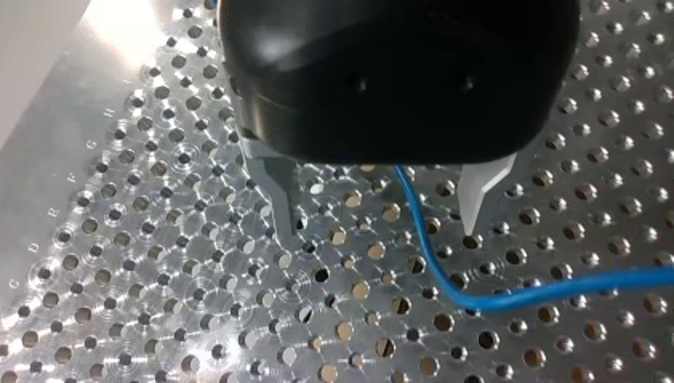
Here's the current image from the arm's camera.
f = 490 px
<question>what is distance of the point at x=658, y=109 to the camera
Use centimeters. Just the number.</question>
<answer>23.0</answer>
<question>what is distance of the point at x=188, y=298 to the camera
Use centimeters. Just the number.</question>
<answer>23.3</answer>
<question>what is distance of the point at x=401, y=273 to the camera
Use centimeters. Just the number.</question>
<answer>22.4</answer>
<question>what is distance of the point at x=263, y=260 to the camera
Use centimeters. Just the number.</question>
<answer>23.5</answer>
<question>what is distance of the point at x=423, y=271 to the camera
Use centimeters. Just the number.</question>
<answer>22.3</answer>
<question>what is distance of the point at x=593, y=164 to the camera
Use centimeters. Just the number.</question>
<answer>22.7</answer>
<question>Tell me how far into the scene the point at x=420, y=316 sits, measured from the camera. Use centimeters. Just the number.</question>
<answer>21.7</answer>
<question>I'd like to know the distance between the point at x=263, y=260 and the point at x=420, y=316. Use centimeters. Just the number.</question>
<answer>7.9</answer>
